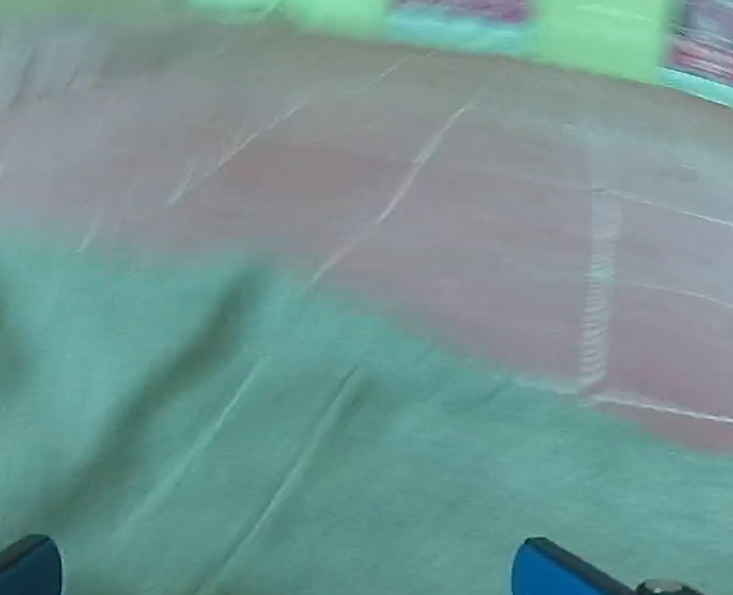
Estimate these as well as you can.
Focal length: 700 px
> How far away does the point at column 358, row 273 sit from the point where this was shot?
Estimated at 35.7 cm.
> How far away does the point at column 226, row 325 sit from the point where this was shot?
Estimated at 26.6 cm.
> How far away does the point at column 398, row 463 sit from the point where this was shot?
Estimated at 20.9 cm.
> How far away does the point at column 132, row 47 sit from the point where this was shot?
Estimated at 86.5 cm.
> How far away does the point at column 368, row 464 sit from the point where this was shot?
Estimated at 20.7 cm.
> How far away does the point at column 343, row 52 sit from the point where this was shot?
Estimated at 92.4 cm.
